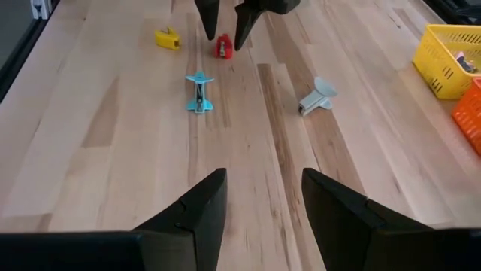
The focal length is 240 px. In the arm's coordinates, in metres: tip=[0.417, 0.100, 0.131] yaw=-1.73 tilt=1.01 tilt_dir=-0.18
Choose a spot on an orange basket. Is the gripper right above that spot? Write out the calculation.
Orange basket: at (467, 112)
Going straight down, the gripper lands at: (252, 247)
Gap right in the image ≈ 0.280 m
Gap up in the image ≈ 0.159 m
Image right, in the arm's axes = (cos(yaw), sin(yaw)) = (cos(-1.73), sin(-1.73)) = (-0.159, -0.987)
Image up, in the arm's axes = (-sin(yaw), cos(yaw)) = (0.987, -0.159)
Move = gap right × image right + gap up × image up = 0.280 × (-0.159, -0.987) + 0.159 × (0.987, -0.159) = (0.112, -0.302) m
Goal = tip + move = (0.417, 0.100) + (0.112, -0.302) = (0.529, -0.202) m
Length of the move = √(0.112² + (-0.302)²) = 0.322 m
Lined up (within 0.02 m)? 0.322 ≥ 0.02, so no
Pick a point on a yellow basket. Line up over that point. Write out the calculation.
Yellow basket: at (448, 83)
Going straight down, the gripper lands at: (252, 247)
Gap right in the image ≈ 0.274 m
Gap up in the image ≈ 0.206 m
Image right, in the arm's axes = (cos(yaw), sin(yaw)) = (cos(-1.73), sin(-1.73)) = (-0.159, -0.987)
Image up, in the arm's axes = (-sin(yaw), cos(yaw)) = (0.987, -0.159)
Move = gap right × image right + gap up × image up = 0.274 × (-0.159, -0.987) + 0.206 × (0.987, -0.159) = (0.160, -0.303) m
Goal = tip + move = (0.417, 0.100) + (0.160, -0.303) = (0.577, -0.203) m
Length of the move = √(0.160² + (-0.303)²) = 0.343 m
Lined up before the move (within 0.02 m)? 0.343 ≥ 0.02, so no
